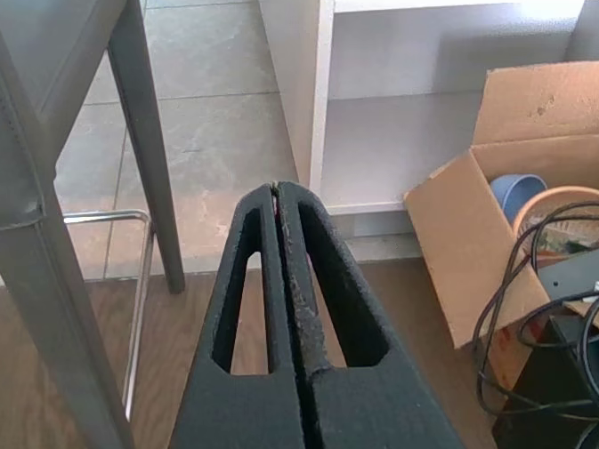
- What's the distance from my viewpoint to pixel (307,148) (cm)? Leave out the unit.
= 90.5
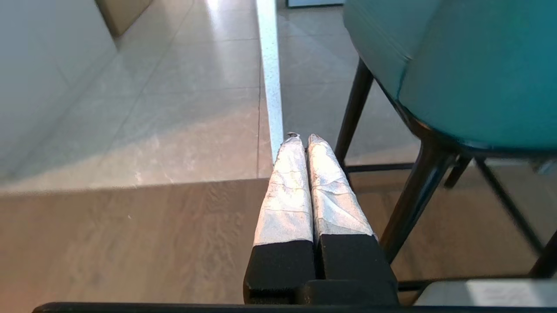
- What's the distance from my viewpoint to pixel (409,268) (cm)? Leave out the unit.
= 76.8
